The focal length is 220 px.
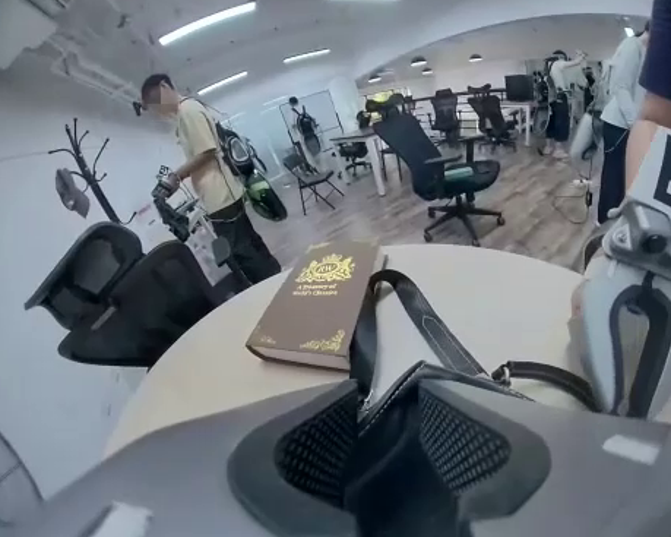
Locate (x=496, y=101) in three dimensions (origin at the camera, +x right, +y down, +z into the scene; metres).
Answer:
(1.885, -2.163, 1.904)

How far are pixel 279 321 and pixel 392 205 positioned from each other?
1970mm

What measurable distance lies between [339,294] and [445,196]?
1.228 m

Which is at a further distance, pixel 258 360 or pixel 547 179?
pixel 547 179

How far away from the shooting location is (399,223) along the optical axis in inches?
68.91

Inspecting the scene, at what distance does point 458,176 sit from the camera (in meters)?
1.136

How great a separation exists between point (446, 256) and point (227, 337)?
41.7 cm

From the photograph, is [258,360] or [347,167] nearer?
[258,360]

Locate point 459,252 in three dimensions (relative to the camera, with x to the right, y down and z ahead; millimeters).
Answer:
(207, -29, 330)

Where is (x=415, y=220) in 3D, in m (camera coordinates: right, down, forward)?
(0.645, -0.403, 1.689)

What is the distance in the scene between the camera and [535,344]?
17.5cm

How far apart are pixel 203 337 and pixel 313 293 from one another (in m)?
0.275

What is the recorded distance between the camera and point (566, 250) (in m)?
0.884

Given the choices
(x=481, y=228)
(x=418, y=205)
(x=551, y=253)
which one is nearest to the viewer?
(x=551, y=253)

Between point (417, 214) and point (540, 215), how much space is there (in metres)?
0.995

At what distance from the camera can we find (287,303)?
1.066 ft

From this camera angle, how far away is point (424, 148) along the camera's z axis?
128.5 centimetres

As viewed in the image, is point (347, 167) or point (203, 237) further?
point (347, 167)

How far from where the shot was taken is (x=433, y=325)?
24.9 centimetres

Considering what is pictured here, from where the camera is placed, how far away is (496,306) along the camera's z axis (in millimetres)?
233

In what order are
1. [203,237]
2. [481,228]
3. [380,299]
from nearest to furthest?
[380,299] → [481,228] → [203,237]

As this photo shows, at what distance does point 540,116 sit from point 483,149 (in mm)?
1288

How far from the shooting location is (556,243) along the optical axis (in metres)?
0.952
